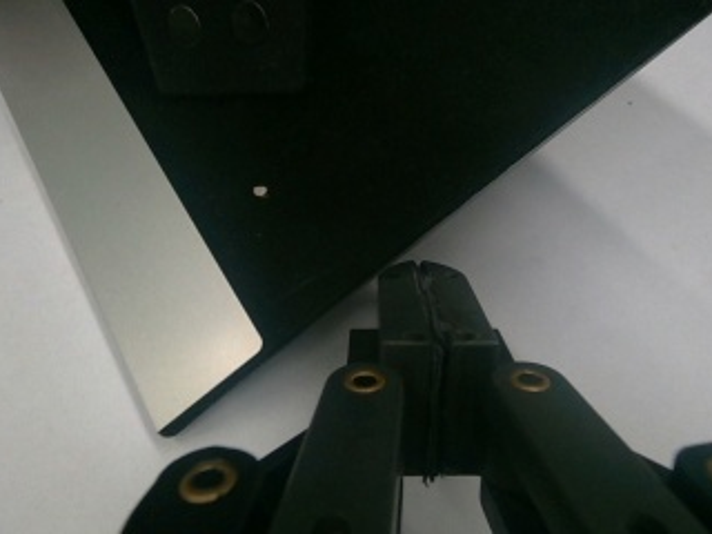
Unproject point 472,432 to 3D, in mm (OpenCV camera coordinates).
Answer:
(19, 27, 77)

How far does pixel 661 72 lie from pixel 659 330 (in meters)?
0.098

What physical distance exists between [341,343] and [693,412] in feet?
0.270

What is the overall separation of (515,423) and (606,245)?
0.085 m

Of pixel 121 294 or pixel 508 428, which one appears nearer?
pixel 508 428

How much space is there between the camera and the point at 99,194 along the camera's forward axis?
12.7 centimetres

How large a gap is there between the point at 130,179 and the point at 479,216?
9.3 centimetres

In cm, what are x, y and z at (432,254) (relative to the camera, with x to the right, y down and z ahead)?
(2.0, -0.3, 12.3)

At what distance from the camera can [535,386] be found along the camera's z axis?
0.222 feet

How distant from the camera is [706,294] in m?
0.121

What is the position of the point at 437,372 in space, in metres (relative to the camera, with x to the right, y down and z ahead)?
(0.013, 0.016, 0.075)

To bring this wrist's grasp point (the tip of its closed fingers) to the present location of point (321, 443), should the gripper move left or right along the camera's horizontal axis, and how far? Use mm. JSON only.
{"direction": "left", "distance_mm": 18}

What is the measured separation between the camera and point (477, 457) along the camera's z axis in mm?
77

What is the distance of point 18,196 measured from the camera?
12.6cm

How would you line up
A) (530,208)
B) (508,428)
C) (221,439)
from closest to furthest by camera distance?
(508,428)
(221,439)
(530,208)

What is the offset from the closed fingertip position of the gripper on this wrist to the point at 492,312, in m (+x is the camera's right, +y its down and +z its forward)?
(0.020, 0.005, 0.005)

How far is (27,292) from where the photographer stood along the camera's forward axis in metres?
0.114

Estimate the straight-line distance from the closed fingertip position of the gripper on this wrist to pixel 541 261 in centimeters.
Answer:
3.7

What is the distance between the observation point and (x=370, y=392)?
0.066 metres

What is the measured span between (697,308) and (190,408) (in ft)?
0.411

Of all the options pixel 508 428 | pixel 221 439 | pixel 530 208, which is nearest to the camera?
pixel 508 428

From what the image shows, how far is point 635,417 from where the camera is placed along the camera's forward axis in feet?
0.349

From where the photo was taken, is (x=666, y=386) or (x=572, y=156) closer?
(x=666, y=386)

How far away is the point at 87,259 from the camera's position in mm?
119

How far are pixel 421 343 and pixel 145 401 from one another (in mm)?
65

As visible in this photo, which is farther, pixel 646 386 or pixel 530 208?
pixel 530 208

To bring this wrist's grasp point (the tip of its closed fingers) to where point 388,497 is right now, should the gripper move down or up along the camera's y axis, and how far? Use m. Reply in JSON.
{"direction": "down", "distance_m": 0.018}
